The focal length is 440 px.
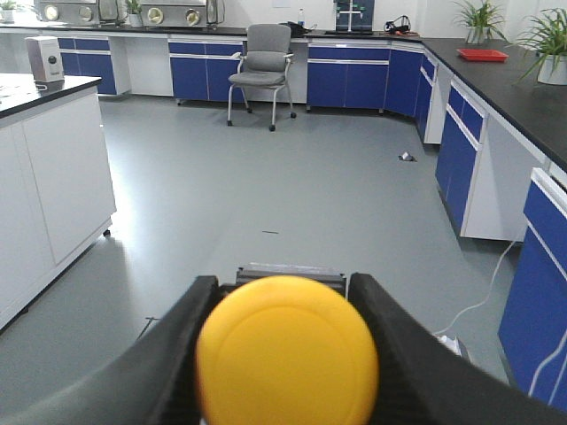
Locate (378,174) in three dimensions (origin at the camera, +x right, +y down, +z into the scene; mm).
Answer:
(661, -162, 3023)

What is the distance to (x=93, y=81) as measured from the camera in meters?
2.04

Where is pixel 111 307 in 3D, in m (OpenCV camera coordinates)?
(-0.677, 0.432, 1.743)

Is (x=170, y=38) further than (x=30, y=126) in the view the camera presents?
Yes

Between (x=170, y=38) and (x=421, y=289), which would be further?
(x=170, y=38)

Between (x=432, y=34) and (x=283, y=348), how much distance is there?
4.55 m

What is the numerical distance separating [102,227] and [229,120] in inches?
85.89

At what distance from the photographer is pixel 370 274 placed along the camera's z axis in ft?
6.44

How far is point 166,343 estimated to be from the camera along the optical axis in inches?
3.24

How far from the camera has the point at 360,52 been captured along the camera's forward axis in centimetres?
426.0

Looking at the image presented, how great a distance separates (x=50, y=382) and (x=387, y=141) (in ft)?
9.81

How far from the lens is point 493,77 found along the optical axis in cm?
217.6

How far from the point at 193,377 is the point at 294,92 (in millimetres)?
4865

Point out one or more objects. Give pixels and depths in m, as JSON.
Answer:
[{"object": "grey chair", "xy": [265, 67], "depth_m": 4.290}, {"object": "yellow-capped push-button switch", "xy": [287, 351], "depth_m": 0.085}]

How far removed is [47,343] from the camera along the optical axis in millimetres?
1569

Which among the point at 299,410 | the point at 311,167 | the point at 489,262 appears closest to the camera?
the point at 299,410

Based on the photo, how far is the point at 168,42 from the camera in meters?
4.53

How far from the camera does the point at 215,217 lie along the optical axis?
2432 mm
